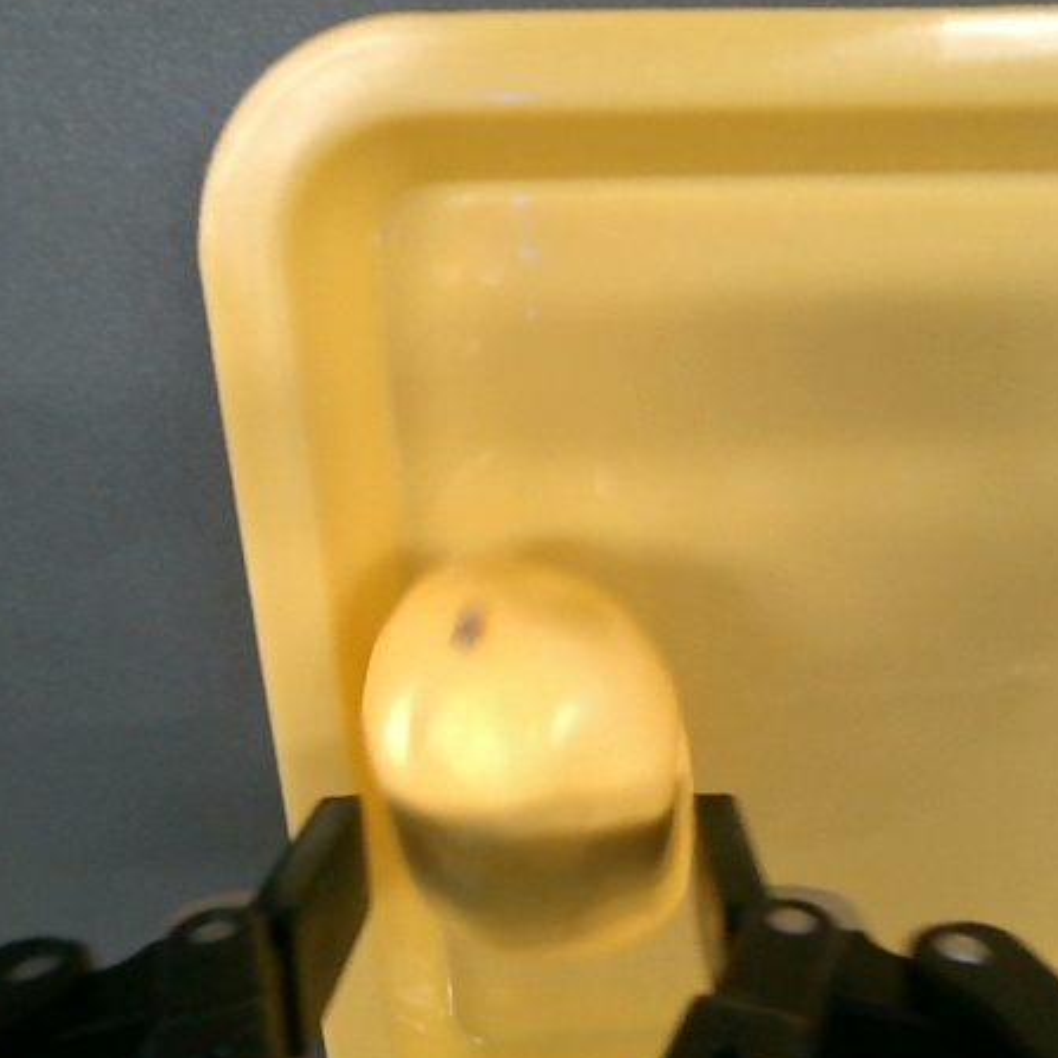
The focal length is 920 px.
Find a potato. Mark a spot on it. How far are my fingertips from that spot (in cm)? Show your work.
Where the fingertips would meet: pixel (529, 880), depth ≈ 16.4 cm
Potato: pixel (524, 727), depth ≈ 13.9 cm
Ahead = object depth − fingertip depth = 13.9 − 16.4 = -2.5 cm
Right of the fingertips ≈ 0.1 cm
Down from the fingertips ≈ -3.3 cm
Distance = √(ahead² + right² + down²) = √((-2.5)² + 0.1² + (-3.3)²) = 4.1 cm
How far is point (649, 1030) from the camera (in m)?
0.236
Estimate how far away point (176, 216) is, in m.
0.169
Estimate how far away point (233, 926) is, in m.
0.115
